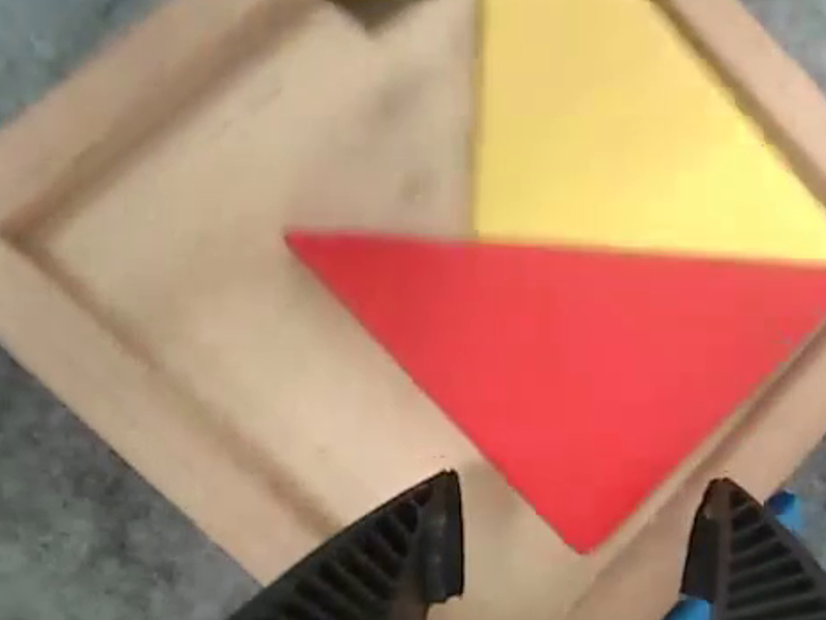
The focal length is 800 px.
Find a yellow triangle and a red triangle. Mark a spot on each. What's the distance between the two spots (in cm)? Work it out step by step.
Yellow triangle: at (616, 141), depth ~ 13.7 cm
Red triangle: at (584, 364), depth ~ 13.7 cm
Gap across the image ~ 3.8 cm
Depth gap = 13.7 - 13.7 = 0.0 cm
Straight-line distance = sqrt(gap across the image**2 + depth gap**2) = sqrt(3.8**2 + 0.0**2) = 3.8 cm
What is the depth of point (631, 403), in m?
0.14
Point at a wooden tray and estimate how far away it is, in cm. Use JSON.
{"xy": [109, 234], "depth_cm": 12.4}
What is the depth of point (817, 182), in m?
0.15
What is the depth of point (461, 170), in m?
0.14
